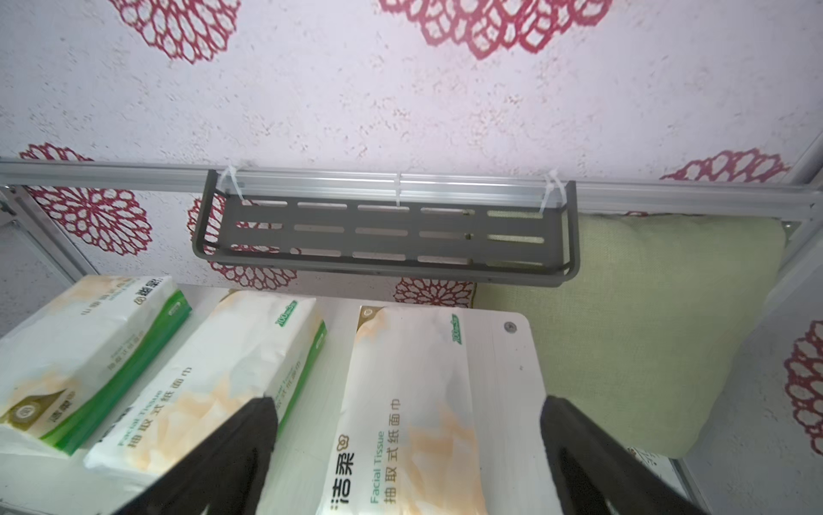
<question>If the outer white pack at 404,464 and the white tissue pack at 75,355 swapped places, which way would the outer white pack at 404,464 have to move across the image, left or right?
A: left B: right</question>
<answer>A</answer>
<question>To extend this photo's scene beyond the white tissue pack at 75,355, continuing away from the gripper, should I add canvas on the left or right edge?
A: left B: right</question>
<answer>A</answer>
